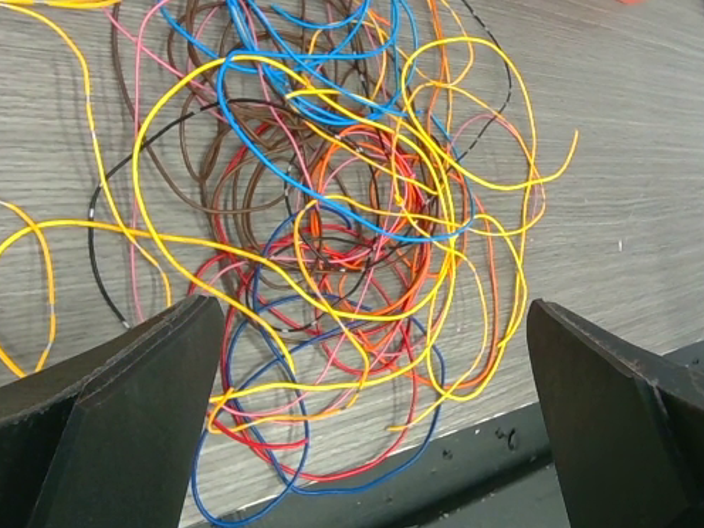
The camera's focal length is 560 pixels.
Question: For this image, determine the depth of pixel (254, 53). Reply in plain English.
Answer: Approximately 251 millimetres.

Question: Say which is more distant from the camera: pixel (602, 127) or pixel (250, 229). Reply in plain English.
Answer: Pixel (602, 127) is further away.

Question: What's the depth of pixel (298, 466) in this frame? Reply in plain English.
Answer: Roughly 266 millimetres.

